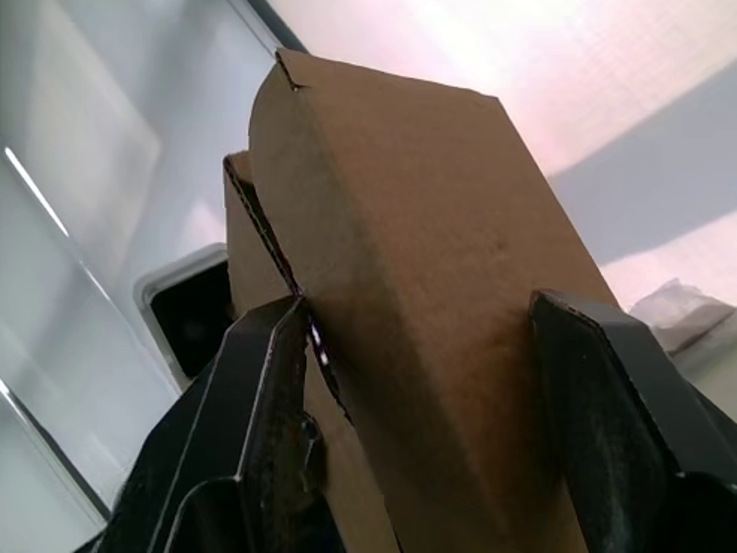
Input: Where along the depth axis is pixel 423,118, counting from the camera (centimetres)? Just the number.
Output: 11.0
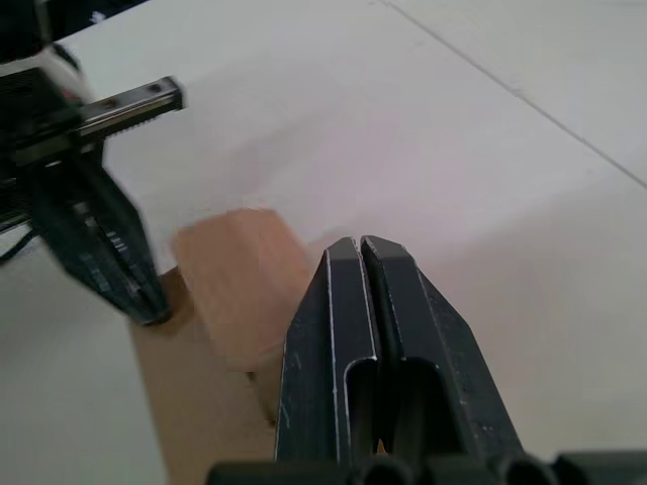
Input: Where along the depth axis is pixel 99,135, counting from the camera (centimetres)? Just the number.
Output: 15.5
